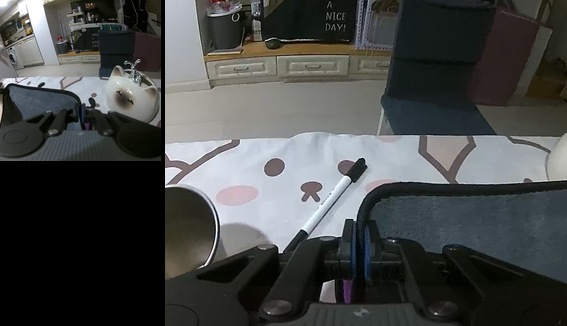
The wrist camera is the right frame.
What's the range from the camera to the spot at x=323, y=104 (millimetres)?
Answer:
1695 millimetres
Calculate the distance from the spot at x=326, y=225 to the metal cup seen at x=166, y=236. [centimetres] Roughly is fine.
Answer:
16 centimetres
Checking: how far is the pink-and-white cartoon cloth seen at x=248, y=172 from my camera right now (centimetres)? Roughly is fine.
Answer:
31 centimetres
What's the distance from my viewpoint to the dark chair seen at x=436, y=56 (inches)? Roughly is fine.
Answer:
37 inches
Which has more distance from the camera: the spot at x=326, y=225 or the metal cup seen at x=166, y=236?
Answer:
the spot at x=326, y=225
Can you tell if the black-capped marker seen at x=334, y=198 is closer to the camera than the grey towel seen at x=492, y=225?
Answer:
no
